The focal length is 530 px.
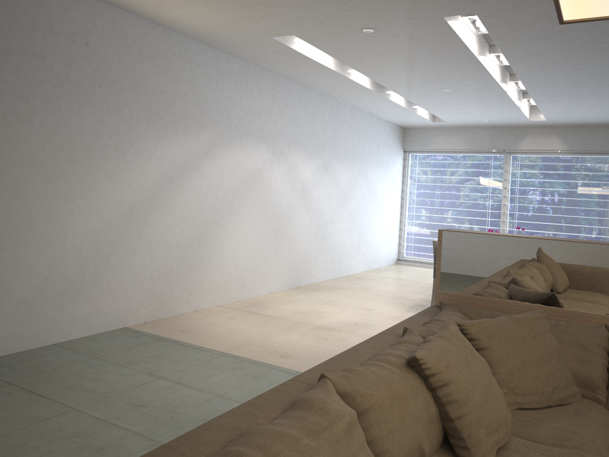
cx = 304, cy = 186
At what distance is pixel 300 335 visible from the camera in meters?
4.29

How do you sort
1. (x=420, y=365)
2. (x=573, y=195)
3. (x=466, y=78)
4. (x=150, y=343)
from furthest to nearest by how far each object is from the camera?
(x=573, y=195)
(x=466, y=78)
(x=150, y=343)
(x=420, y=365)

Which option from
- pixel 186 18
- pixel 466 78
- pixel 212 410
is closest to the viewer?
pixel 212 410

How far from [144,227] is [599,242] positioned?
10.9 ft

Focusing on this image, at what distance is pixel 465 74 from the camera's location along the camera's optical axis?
544cm

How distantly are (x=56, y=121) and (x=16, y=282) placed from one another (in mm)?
1108

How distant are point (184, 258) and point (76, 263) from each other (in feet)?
3.71

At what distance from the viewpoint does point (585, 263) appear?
96.1 inches

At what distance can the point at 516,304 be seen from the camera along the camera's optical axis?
102 inches

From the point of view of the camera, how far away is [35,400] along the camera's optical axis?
2.73 m

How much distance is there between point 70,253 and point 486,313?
2862 mm

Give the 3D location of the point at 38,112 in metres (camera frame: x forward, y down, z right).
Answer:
(3.52, -0.50, -1.78)

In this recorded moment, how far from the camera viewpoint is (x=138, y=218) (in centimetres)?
431

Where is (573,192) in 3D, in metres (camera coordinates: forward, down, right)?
(8.40, 0.09, 4.29)

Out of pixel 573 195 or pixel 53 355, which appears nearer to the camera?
pixel 53 355

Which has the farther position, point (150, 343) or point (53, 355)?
point (150, 343)

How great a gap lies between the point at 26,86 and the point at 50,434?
217 centimetres

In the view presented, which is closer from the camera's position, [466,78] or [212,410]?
[212,410]

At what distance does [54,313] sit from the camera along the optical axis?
12.1ft

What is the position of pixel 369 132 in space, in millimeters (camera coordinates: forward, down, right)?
(8300, -854, 1019)

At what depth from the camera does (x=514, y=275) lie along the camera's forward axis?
2592 millimetres

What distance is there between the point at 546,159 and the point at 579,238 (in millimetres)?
1350

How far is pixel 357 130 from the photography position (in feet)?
26.0
